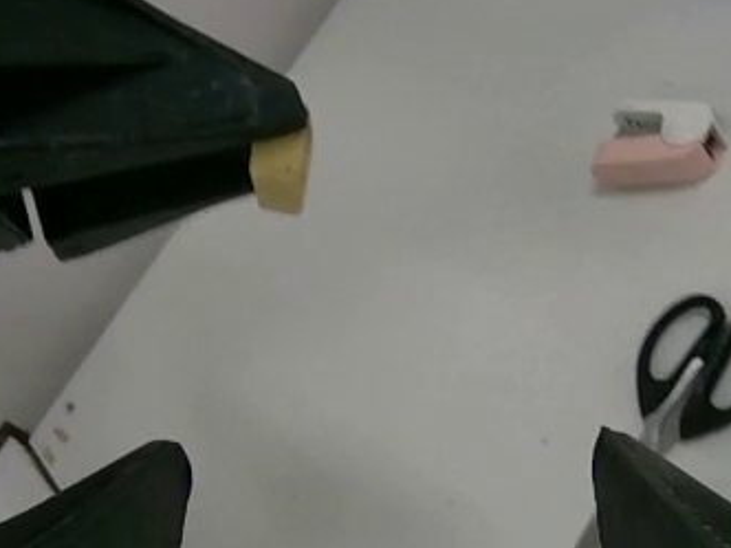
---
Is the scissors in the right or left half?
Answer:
Right
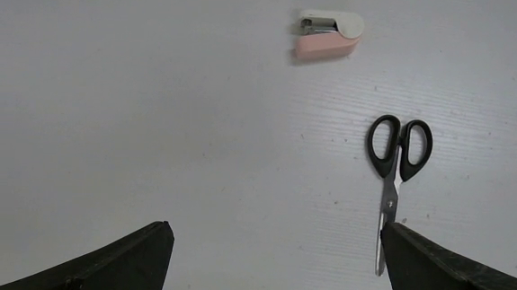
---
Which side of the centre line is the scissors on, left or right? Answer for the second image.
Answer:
Right
